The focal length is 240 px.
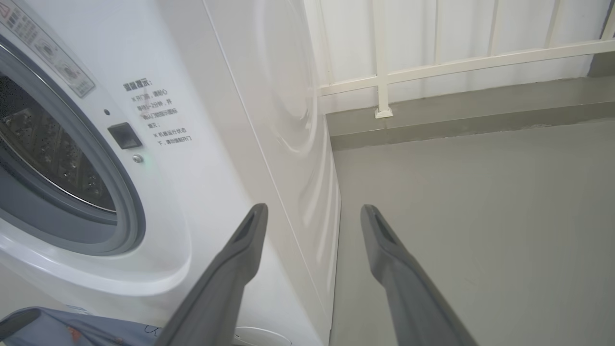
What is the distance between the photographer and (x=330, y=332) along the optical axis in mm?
375

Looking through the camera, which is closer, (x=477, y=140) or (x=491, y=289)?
(x=491, y=289)

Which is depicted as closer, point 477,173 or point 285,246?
point 285,246

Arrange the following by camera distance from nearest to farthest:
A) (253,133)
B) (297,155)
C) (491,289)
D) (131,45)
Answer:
(131,45) < (253,133) < (297,155) < (491,289)

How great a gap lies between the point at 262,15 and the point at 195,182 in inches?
5.94

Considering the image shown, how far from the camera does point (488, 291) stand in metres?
0.36

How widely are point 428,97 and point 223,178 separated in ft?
2.52

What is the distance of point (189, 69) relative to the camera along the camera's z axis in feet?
0.38

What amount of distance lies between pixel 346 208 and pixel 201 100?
0.47 m

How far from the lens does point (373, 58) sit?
25.24 inches

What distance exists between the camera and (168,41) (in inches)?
4.18

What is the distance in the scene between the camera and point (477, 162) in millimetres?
559

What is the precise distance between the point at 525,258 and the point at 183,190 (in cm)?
52.3

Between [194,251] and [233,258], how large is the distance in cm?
16.3

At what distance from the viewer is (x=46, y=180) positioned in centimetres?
30.3

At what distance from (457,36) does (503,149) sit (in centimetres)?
30.9

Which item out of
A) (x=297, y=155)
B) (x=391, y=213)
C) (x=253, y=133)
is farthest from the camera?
(x=391, y=213)

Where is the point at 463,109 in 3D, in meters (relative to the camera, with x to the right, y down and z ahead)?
(0.441, -0.177, 0.653)

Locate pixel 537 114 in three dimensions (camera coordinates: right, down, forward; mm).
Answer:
(599, -151, 588)

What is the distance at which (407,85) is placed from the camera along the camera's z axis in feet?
2.35

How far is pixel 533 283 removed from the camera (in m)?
0.35

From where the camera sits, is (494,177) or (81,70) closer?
(81,70)

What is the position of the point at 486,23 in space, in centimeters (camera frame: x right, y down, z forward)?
(44.8, -37.2, 56.5)
